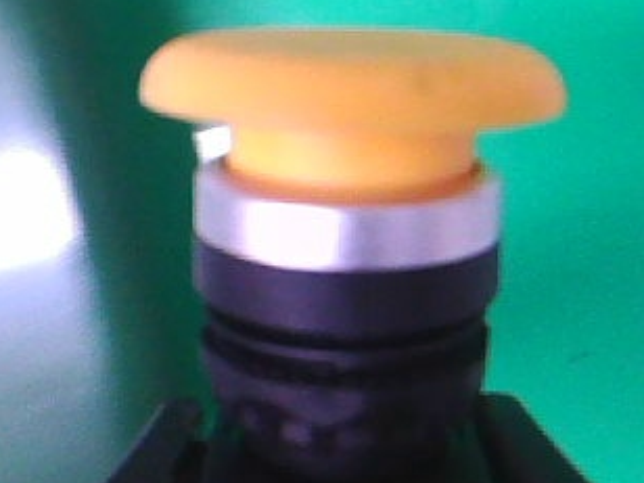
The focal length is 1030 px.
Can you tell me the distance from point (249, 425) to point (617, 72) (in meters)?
0.189

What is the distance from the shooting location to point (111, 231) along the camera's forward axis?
0.632 feet

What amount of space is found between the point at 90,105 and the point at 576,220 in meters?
0.127

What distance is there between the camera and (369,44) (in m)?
0.091

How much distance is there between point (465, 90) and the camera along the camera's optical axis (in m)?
0.085

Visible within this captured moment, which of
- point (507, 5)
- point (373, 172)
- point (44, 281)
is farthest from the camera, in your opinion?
point (507, 5)

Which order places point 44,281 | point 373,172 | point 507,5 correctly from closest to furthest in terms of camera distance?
point 373,172
point 44,281
point 507,5

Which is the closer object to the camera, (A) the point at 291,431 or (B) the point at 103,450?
(A) the point at 291,431

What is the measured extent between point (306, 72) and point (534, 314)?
18.7 centimetres

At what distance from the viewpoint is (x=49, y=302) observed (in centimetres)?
19.2

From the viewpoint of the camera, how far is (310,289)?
0.280 ft

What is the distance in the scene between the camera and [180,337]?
0.713ft

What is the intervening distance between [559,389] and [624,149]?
62mm

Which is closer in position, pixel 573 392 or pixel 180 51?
pixel 180 51

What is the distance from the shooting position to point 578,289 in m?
0.258

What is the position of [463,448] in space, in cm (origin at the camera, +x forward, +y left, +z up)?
(9.8, -1.3, -2.0)

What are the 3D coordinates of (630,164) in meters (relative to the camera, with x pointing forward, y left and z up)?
(0.255, -0.077, 0.019)

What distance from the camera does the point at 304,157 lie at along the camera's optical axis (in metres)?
0.086

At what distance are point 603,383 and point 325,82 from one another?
198 millimetres

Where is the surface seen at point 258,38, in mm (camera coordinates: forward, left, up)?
(93, 6, 18)

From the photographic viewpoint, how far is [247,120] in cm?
8.5

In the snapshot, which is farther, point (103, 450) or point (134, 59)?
point (134, 59)
